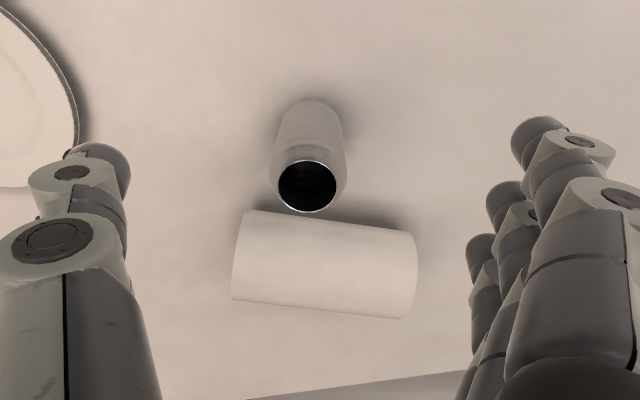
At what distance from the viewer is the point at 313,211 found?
0.356 meters

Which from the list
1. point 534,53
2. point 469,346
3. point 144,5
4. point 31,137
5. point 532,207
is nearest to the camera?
point 532,207

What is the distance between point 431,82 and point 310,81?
5.97 inches

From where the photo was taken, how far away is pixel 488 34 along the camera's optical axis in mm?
414

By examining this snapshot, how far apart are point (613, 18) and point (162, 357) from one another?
931mm

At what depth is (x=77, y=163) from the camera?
0.429ft

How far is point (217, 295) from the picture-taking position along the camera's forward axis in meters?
0.652

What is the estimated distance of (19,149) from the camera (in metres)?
0.482

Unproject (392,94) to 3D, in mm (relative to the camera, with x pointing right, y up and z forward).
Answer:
(93, 135, 452)

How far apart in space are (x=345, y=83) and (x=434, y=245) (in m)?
0.306

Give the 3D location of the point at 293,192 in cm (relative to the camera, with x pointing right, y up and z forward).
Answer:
(-3.0, 0.8, 39.8)

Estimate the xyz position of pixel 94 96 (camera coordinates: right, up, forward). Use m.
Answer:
(-0.290, 0.133, 0.455)

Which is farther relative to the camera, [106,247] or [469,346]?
[469,346]

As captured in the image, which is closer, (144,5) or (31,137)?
(144,5)

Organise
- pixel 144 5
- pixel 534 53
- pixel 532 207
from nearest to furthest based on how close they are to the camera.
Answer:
pixel 532 207 < pixel 144 5 < pixel 534 53

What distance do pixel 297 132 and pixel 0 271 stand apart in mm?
292

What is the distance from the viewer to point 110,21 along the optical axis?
16.08 inches

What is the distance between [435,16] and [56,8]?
43.0cm

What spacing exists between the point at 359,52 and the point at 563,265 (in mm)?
406

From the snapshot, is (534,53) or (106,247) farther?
(534,53)

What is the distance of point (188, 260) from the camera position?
606mm

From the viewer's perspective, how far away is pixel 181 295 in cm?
65.2

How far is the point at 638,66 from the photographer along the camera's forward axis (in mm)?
433
